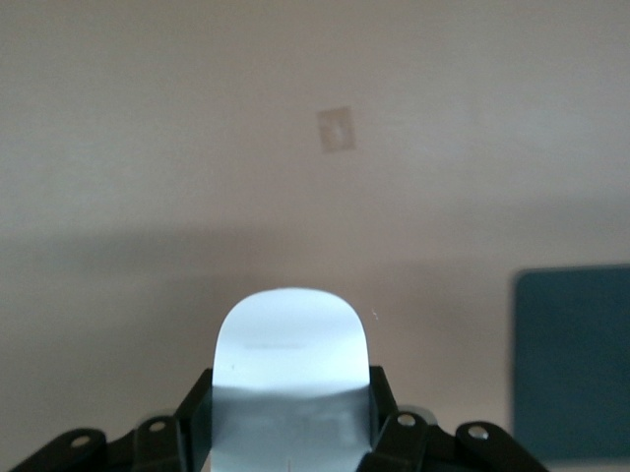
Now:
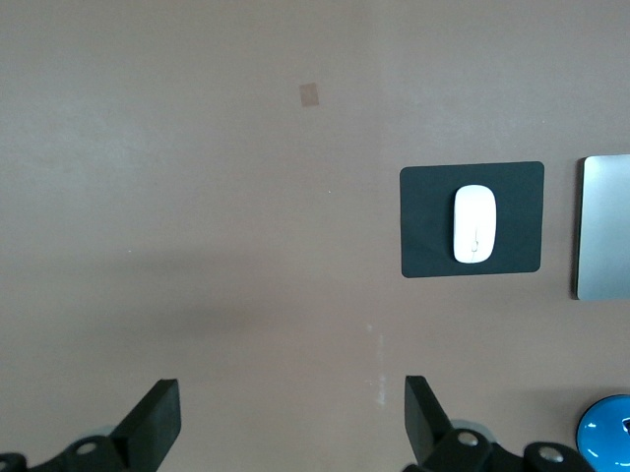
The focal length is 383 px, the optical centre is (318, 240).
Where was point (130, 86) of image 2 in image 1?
out of view
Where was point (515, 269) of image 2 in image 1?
out of view
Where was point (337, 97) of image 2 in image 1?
[393, 136]
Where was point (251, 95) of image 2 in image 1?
[221, 133]
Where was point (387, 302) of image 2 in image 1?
out of view
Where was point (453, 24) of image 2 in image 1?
out of view
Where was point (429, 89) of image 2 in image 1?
[577, 121]
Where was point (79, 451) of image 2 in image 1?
on the gripper
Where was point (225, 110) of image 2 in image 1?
[170, 162]
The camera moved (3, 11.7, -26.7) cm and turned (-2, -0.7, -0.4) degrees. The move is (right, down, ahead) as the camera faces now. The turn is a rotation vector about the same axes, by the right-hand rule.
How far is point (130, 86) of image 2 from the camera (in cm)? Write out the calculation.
In image 1: out of view, so can't triangulate
Depth by eye: about 52.6 cm
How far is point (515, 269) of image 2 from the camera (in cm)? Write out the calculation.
In image 1: out of view, so can't triangulate
Depth by eye: about 56.1 cm
